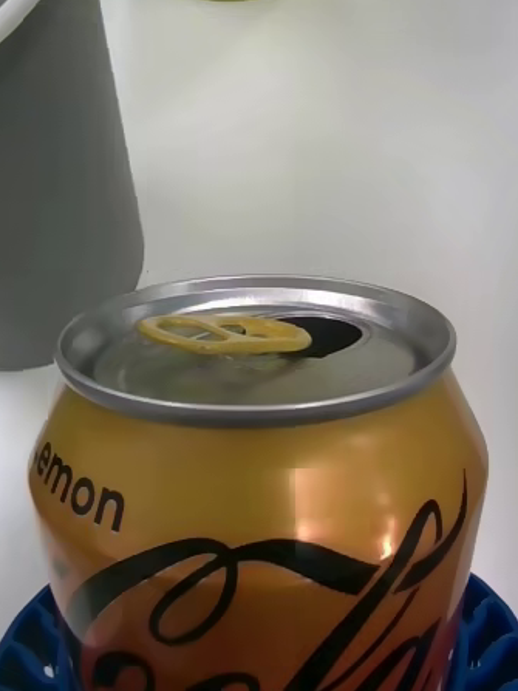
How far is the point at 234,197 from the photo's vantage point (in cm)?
41.8

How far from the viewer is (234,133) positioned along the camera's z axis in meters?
0.43

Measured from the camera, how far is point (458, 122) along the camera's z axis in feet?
1.45

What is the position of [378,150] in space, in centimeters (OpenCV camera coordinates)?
(8.4, -13.7, 43.2)

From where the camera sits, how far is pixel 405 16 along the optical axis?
47.5cm

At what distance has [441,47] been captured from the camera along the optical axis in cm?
46.4

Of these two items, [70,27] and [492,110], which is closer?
[70,27]

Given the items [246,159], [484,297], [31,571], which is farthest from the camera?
[246,159]

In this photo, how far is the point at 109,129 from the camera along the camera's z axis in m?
0.26

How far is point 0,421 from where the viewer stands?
36.2 cm

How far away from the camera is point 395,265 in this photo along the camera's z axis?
401 mm

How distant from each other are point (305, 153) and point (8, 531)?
1.013ft

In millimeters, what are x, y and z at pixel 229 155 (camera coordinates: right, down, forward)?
(-20, -132, 429)

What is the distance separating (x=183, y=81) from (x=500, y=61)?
238mm

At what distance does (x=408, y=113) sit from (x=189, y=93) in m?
0.16

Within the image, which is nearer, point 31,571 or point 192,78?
point 31,571

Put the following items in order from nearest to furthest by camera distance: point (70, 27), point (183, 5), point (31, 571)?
point (70, 27) < point (31, 571) < point (183, 5)

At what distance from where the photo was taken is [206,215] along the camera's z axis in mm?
412

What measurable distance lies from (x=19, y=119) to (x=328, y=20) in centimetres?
34.9

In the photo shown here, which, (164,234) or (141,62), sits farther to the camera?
(141,62)

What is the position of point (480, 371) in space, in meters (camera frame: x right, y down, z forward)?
(0.138, 0.017, 0.376)

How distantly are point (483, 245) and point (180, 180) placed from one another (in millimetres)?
209

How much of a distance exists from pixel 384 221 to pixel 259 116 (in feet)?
0.39
